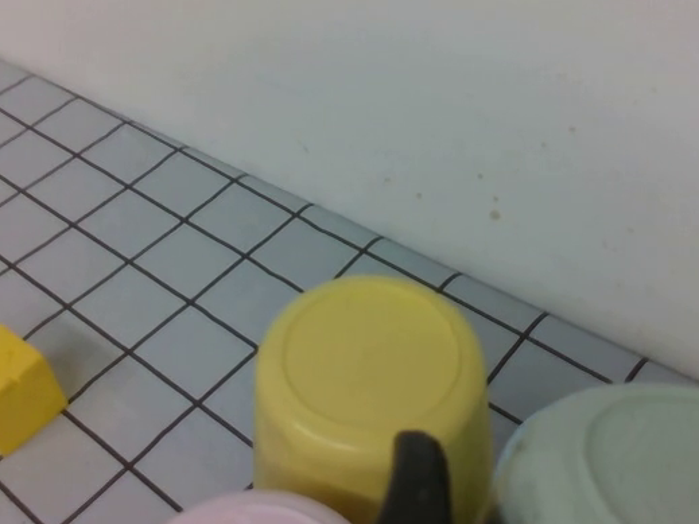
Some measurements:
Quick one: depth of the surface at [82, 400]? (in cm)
36.2 cm
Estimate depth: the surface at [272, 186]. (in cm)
45.4 cm
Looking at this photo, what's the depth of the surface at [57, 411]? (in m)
0.357 m
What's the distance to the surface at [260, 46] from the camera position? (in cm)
38.2 cm
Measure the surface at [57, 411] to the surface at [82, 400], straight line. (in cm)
1.1 cm
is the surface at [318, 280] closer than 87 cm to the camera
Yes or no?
yes
